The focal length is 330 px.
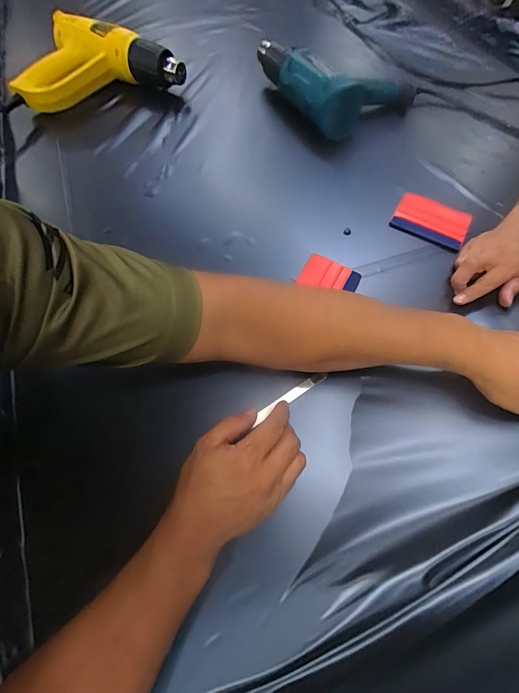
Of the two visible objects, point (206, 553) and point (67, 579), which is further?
point (67, 579)

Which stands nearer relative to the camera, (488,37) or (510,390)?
(510,390)

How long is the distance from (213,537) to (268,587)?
78 millimetres

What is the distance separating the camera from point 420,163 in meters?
0.502

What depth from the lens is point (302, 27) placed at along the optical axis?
2.664ft

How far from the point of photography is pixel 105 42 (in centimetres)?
57.7

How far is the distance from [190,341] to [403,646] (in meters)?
0.331

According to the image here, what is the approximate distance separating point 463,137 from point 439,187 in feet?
0.536

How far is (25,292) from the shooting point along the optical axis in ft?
0.699

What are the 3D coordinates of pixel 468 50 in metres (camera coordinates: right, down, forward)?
(0.462, -0.654, 0.692)

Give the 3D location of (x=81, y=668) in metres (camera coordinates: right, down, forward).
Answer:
(-0.121, 0.219, 0.233)

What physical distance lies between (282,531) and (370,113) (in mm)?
669

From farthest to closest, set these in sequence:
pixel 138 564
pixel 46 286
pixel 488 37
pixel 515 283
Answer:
pixel 488 37 → pixel 515 283 → pixel 138 564 → pixel 46 286

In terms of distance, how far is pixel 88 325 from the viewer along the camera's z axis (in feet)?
0.810

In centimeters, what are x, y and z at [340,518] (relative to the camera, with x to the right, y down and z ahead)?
(7.6, 16.1, 30.8)

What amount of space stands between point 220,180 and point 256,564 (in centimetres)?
57.9

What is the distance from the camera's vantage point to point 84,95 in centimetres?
61.3

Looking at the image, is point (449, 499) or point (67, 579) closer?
point (449, 499)

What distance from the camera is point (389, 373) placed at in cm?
36.1

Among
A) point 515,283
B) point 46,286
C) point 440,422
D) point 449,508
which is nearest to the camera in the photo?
point 46,286

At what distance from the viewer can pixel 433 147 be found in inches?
20.77

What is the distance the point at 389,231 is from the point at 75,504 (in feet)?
1.699

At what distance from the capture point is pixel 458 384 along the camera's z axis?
338 mm
